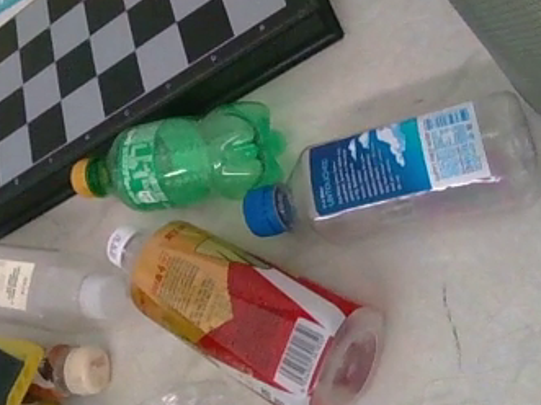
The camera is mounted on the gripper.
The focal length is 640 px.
Quick one: depth of the white label @ [7, 286]? Tell me briefly.
451 mm, roughly.
Give the pixel coordinates of the orange cap.
[82, 178]
Which one is farther, camera-wise: the point at [402, 105] or the black-and-grey checkerboard @ [139, 57]? Tell me briefly.
The black-and-grey checkerboard @ [139, 57] is the farther one.
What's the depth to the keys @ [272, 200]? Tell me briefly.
I can't tell, because I don't see any keys.
